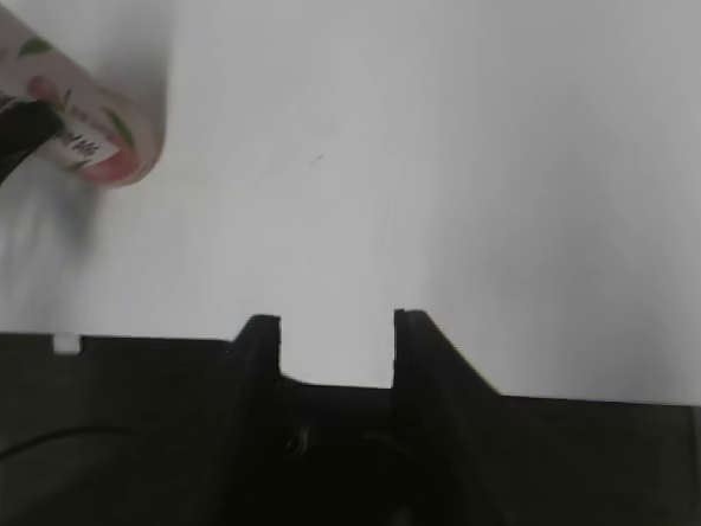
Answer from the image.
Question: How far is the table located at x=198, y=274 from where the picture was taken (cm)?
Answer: It's 38.3cm away.

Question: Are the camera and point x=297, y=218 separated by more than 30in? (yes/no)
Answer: No.

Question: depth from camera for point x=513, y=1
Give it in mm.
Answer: 384mm or so.

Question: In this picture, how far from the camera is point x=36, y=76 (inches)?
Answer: Around 12.0in.

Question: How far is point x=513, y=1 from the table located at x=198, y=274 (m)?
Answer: Looks like 0.277m.

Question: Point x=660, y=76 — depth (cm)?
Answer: 35.2cm, roughly.

